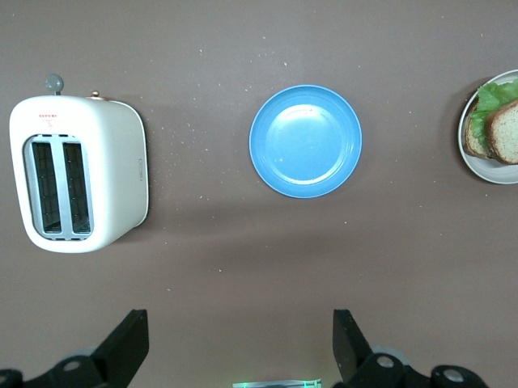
Q: If a robot asked for the leftmost of the lettuce and the toaster picked the lettuce, did it make a mistake?
A: yes
Q: Suppose the lettuce slid a tiny bit left within the picture. Would its on-screen distance from the toaster grow?
A: no
Q: After a horizontal flip (left swapped with right), which half of the image would the sandwich be in, left or right?
A: left
